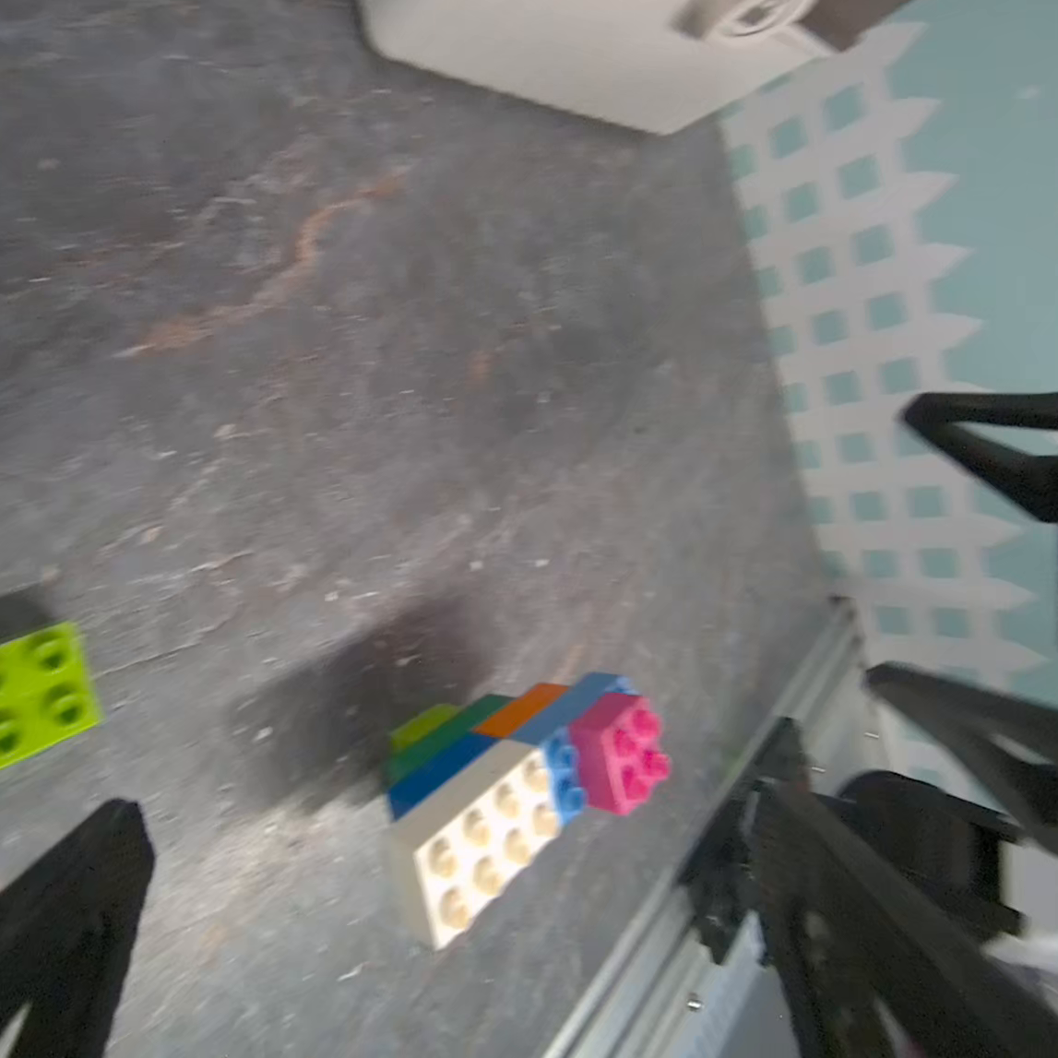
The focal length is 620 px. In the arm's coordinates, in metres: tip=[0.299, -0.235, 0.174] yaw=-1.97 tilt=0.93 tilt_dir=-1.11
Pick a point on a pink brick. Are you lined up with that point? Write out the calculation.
Pink brick: pixel (623, 764)
Going straight down, the gripper lands at: (137, 713)
Error right in the image ≈ 0.153 m
Error up in the image ≈ -0.022 m
Image right, in the arm's axes = (cos(yaw), sin(yaw)) = (cos(-1.97), sin(-1.97)) = (-0.389, -0.921)
Image up, in the arm's axes = (-sin(yaw), cos(yaw)) = (0.921, -0.389)
Move = error right × image right + error up × image up = 0.153 × (-0.389, -0.921) + (-0.022) × (0.921, -0.389) = (-0.080, -0.132) m
New position = tip + move = (0.299, -0.235) + (-0.080, -0.132) = (0.219, -0.367) m
Distance to move = √((-0.080)² + (-0.132)²) = 0.154 m
Lined up (within 0.02 m)? 0.154 ≥ 0.02, so no
